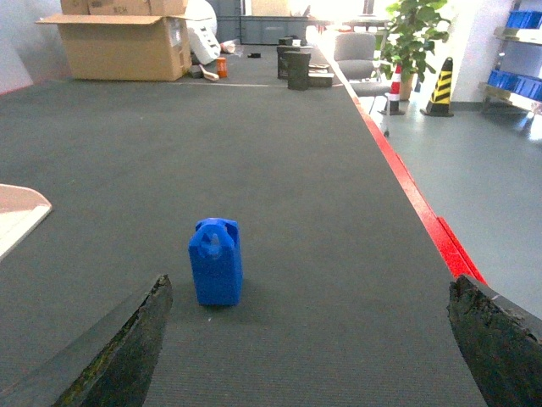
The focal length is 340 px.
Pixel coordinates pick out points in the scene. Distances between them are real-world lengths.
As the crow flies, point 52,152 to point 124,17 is 35 inches.
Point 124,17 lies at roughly 53 inches from the camera.
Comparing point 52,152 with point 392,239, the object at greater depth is point 52,152.
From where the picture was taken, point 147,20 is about 51 inches away.
